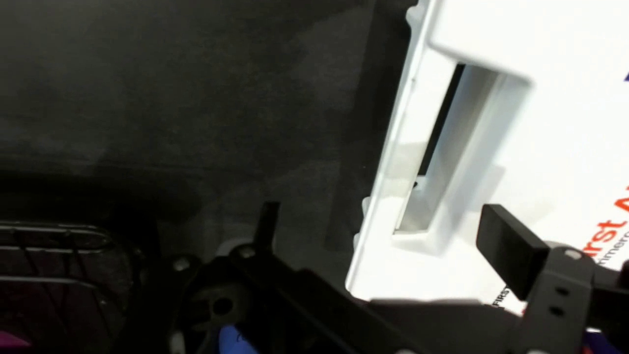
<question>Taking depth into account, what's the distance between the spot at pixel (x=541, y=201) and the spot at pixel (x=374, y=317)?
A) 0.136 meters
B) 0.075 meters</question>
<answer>A)</answer>
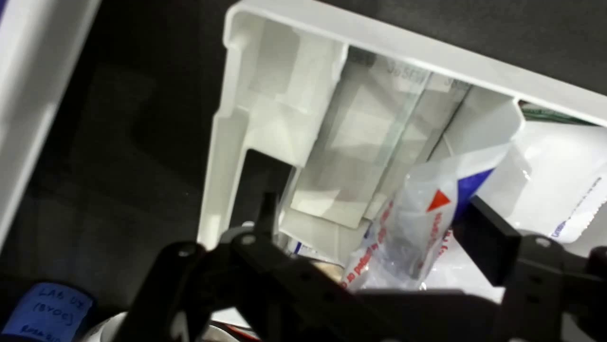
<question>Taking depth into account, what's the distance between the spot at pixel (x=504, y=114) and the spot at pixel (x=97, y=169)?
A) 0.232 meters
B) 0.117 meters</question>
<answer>A)</answer>
